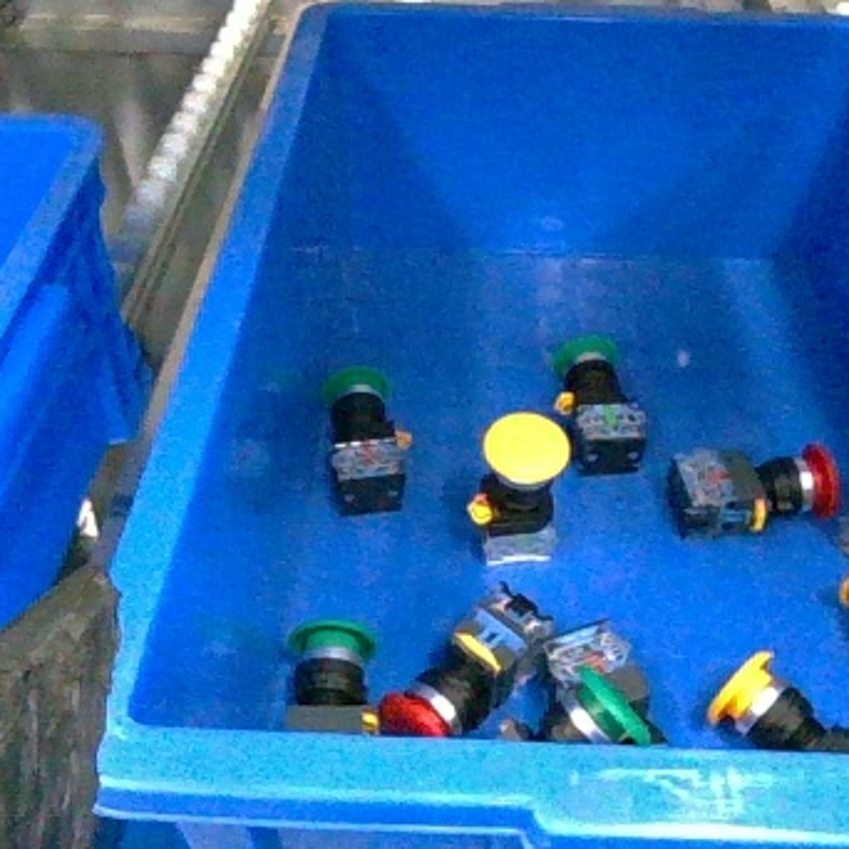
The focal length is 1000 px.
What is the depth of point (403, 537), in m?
0.51
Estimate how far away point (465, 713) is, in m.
0.39
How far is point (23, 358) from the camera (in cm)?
38.8
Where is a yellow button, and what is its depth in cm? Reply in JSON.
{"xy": [525, 448], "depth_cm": 48.6}
